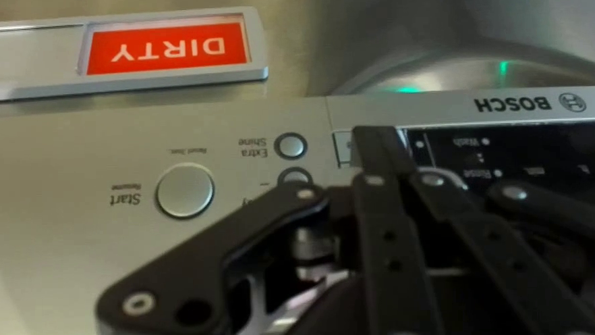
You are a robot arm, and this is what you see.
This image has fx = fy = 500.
the dark display located at (x=555, y=163)-the DIRTY sign located at (x=167, y=48) closer to camera ... the dark display
the DIRTY sign located at (x=167, y=48)–the large round Start button located at (x=185, y=192) distance ... 3 inches
depth reading for the small Extra Shine button located at (x=291, y=146) ... 8 inches
